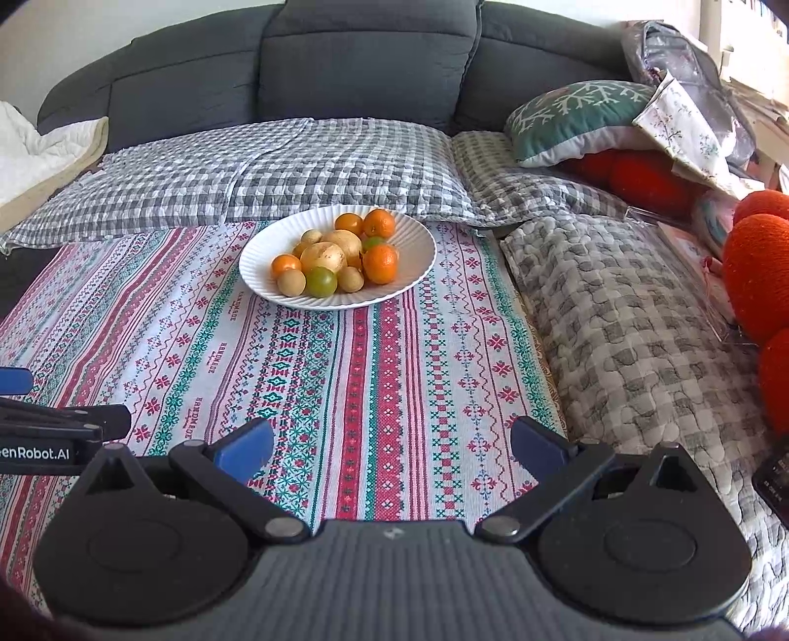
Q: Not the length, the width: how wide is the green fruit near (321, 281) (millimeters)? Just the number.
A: 29
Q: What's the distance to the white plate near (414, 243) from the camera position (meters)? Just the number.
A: 0.405
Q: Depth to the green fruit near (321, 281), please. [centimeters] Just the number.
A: 33.7
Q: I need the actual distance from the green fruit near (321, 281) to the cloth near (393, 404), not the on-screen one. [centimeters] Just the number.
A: 13.4
